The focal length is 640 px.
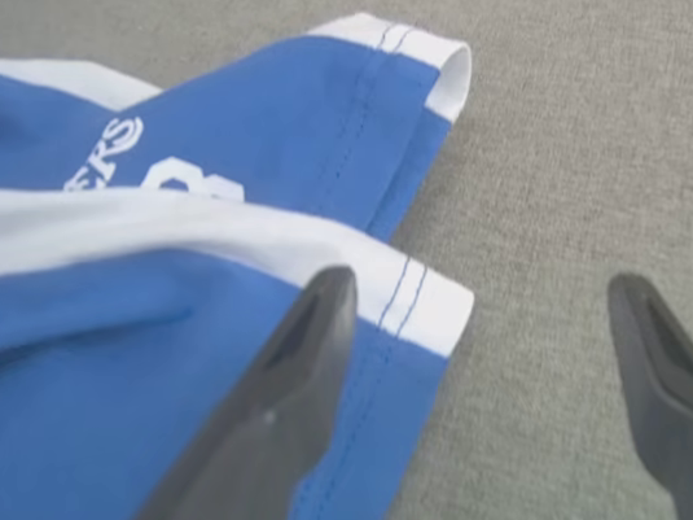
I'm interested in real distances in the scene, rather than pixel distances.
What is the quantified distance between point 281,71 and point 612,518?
0.138 m

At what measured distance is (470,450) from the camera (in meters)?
0.151

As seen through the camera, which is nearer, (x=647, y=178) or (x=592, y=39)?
(x=647, y=178)

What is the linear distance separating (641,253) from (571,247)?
0.062 ft

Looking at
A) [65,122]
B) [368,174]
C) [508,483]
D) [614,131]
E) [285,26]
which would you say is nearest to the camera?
[508,483]

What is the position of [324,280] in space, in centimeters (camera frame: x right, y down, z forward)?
(-0.3, 0.3, 10.3)

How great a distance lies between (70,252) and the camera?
0.508ft

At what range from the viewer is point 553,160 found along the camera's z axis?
18.7 centimetres

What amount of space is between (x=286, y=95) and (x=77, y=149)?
0.065 metres

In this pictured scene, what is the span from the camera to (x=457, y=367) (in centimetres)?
16.1

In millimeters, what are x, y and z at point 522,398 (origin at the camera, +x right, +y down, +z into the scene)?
(43, 34, 153)

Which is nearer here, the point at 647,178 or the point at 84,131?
the point at 647,178

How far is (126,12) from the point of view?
0.276m

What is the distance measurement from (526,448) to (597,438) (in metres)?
0.017

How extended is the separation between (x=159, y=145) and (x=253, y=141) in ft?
0.086

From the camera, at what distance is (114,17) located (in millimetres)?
275

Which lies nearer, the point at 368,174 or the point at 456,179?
the point at 368,174

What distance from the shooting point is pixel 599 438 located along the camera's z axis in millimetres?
144

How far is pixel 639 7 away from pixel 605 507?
179 millimetres

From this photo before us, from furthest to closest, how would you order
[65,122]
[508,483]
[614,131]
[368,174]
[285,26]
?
[285,26], [65,122], [614,131], [368,174], [508,483]

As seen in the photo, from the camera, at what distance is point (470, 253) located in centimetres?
17.7

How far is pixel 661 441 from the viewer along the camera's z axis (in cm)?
7.8

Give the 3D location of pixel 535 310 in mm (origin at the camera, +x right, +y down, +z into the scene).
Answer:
(50, 13, 163)
